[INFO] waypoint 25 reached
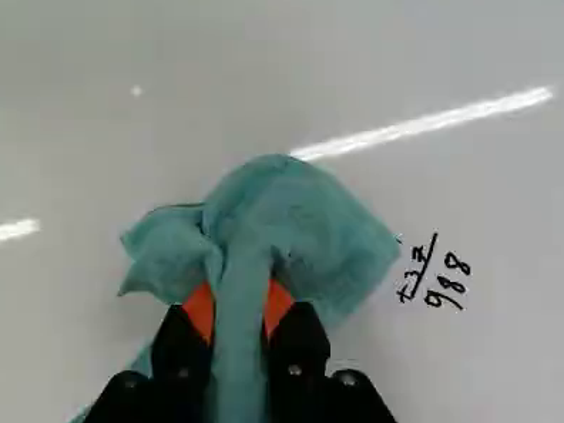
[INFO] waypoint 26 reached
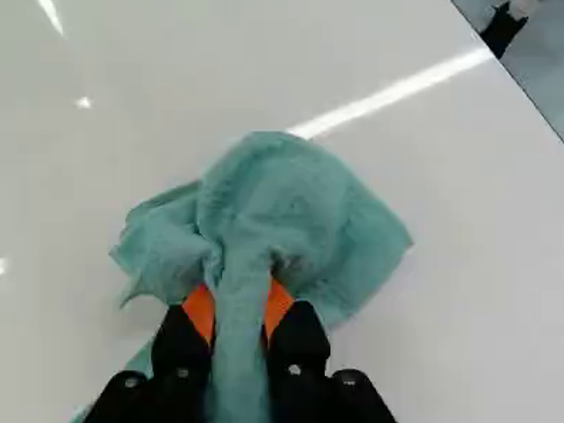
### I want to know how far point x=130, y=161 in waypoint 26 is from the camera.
0.230 m

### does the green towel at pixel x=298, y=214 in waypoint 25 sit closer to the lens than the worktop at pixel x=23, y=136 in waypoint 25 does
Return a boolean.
true

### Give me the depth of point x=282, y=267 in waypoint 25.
0.134 m

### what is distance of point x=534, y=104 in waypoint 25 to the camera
0.310 m

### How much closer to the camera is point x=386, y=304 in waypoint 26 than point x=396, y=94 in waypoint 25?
0.080 m

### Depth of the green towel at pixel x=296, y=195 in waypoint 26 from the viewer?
0.151 m

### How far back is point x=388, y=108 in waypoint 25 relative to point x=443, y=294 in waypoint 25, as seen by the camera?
0.043 m

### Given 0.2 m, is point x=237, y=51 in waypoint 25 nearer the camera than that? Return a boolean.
false

